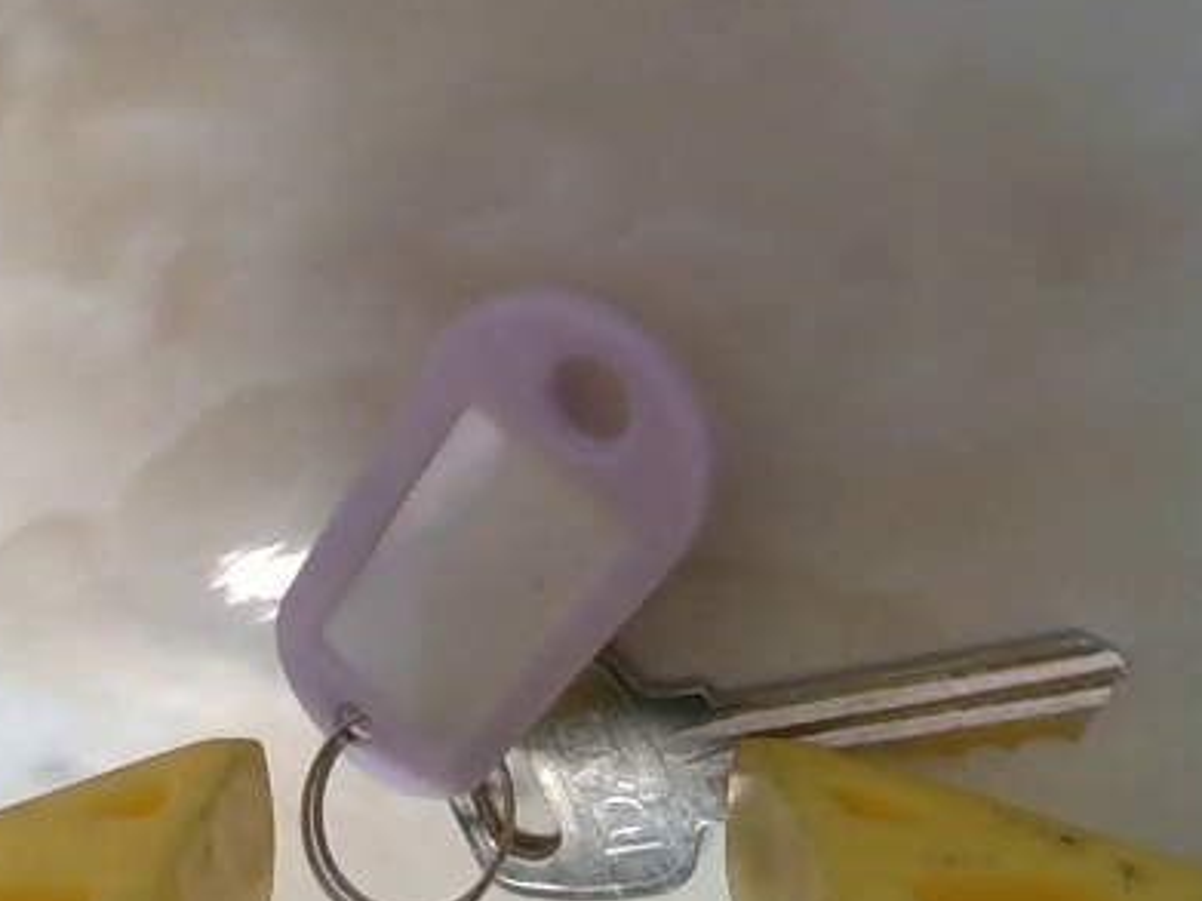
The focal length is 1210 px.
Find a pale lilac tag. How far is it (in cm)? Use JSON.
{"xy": [533, 496], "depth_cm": 8.9}
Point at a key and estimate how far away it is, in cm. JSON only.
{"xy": [628, 758], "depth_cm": 9.7}
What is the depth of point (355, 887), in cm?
11.1
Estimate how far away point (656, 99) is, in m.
0.080
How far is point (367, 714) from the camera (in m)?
0.096
